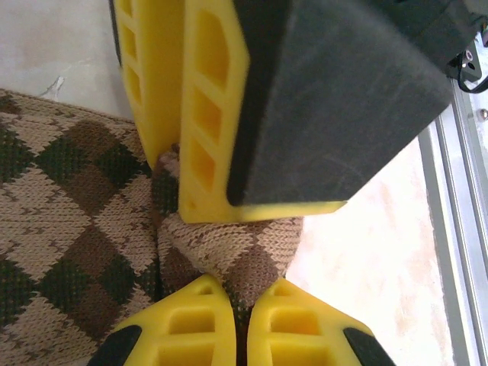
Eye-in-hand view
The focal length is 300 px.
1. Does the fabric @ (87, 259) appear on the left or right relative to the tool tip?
left
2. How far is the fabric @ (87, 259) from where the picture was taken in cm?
9
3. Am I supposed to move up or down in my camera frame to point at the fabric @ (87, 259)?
up
